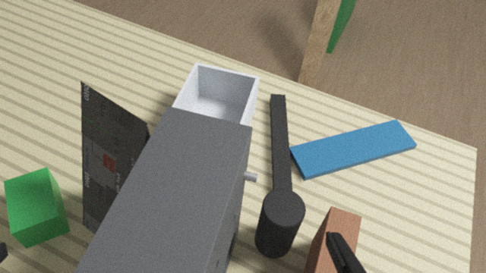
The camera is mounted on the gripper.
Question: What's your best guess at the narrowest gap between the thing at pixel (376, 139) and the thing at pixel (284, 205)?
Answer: 4.9 centimeters

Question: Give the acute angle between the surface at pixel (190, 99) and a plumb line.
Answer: 0°

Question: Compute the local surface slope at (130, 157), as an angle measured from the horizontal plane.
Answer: 72°

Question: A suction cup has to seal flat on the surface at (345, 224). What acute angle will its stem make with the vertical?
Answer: 0°

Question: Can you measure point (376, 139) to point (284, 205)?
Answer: 15.3 centimeters

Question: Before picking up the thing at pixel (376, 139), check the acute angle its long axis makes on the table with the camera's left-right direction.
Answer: 20°

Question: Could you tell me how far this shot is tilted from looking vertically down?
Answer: 39°

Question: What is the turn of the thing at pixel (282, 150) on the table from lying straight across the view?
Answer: 89°

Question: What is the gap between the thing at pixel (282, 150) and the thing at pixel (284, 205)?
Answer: 2.0 centimeters

